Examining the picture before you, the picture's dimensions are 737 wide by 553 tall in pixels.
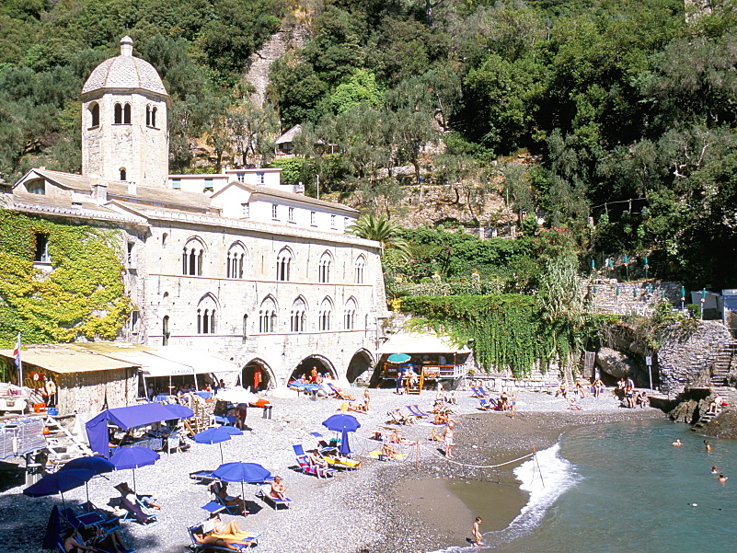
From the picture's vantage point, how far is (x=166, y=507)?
1778 cm

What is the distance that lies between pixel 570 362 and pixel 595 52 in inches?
996

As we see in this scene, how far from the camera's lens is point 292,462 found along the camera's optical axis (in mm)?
23408

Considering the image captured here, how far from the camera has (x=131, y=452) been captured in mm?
17569

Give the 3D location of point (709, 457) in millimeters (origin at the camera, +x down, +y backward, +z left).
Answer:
(7083, -26974, -13339)

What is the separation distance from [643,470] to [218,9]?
64968 mm

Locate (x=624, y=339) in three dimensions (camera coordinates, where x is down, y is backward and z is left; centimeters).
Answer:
(361, -3906, -1458)

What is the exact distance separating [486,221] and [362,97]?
795 inches

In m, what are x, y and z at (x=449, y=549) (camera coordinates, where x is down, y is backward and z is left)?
(7.05, -17.59, -2.08)

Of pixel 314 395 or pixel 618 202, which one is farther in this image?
pixel 618 202

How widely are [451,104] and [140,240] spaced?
39.1m

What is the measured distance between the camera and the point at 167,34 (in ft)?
229

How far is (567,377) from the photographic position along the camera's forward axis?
40693 mm

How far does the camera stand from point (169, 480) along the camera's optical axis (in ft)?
64.7

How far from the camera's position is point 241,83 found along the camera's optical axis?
224ft

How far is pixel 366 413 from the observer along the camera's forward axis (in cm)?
3168

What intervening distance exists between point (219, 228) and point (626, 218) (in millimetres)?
27508

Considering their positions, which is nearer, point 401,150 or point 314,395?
point 314,395

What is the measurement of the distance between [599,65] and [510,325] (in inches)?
946

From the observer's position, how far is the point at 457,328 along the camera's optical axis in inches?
1637

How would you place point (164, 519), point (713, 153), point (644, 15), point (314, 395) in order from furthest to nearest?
point (644, 15) > point (713, 153) > point (314, 395) > point (164, 519)

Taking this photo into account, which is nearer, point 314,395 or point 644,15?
point 314,395

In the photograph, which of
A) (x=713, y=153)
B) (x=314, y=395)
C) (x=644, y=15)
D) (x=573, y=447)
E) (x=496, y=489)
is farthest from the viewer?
(x=644, y=15)
